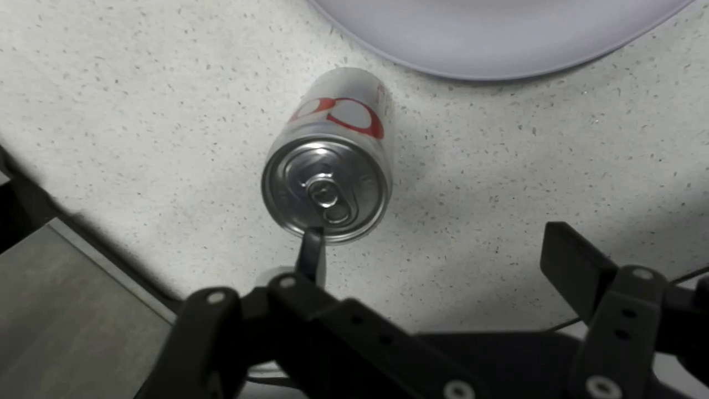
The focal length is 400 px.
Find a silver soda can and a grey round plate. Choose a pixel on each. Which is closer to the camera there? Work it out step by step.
Silver soda can: pixel (325, 182), depth ≈ 16.5 cm
Grey round plate: pixel (461, 39), depth ≈ 22.2 cm
Compare the depths: 16.5 < 22.2
Answer: silver soda can
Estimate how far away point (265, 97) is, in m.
0.259
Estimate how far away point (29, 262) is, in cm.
26.8
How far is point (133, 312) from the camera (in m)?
0.313
